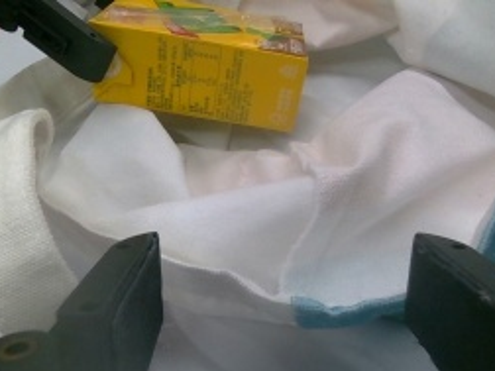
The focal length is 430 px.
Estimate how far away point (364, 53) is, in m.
0.28
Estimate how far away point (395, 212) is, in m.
0.16
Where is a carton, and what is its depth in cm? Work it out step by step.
Position in the image: (211, 61)
Edges: (114, 46), (304, 77)
Span in pixels = sqrt((304 - 114)^2 + (77 - 46)^2) = 193 px
Real span ≈ 9.3 cm
Depth = focal length * real span / span in pixels = 430 * 9.3 / 193 = 20.7 cm
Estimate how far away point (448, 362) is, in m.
0.09
